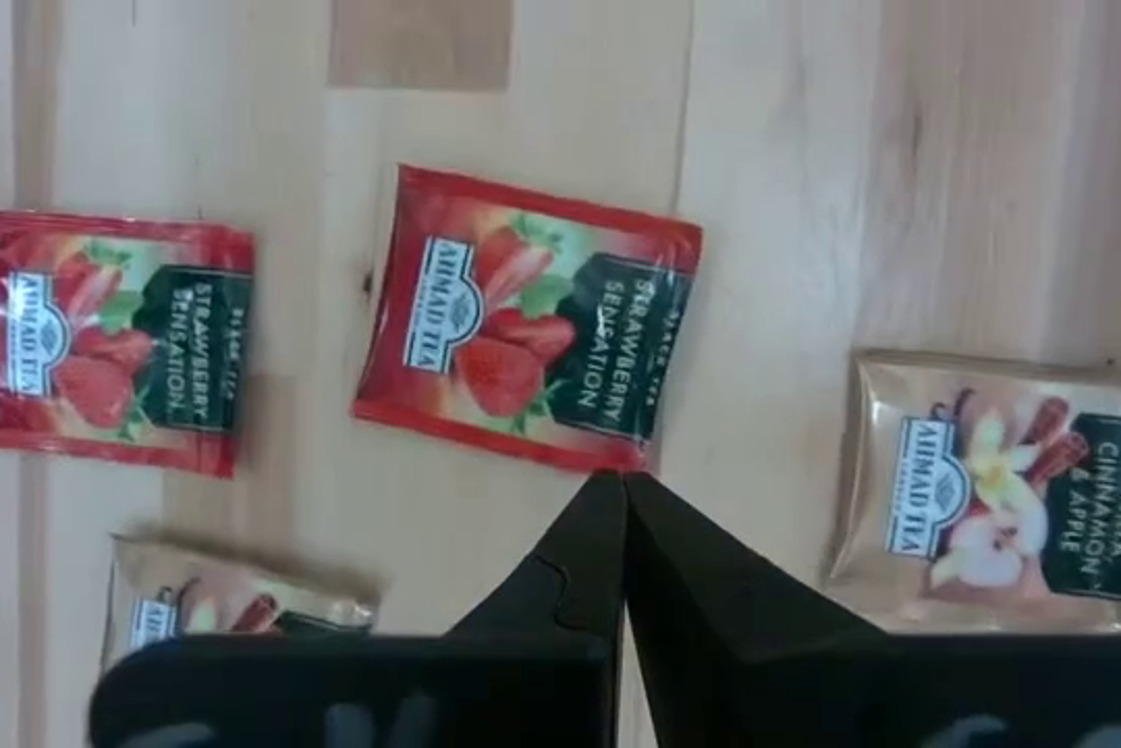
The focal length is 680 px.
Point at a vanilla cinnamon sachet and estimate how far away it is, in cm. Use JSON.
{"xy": [1022, 476], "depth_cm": 15.8}
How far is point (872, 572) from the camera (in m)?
0.165
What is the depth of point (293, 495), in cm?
18.1
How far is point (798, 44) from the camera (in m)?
0.159
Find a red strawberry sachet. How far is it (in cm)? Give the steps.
Position in the image: (113, 291)
Edge pixels: (103, 457), (117, 218)
Apparent size = √((117 - 103)² + (457 - 218)²) = 239 px
Actual size ≈ 6.4 cm
Depth = focal length · actual size / apparent size = 680 · 6.4 / 239 = 18.2 cm
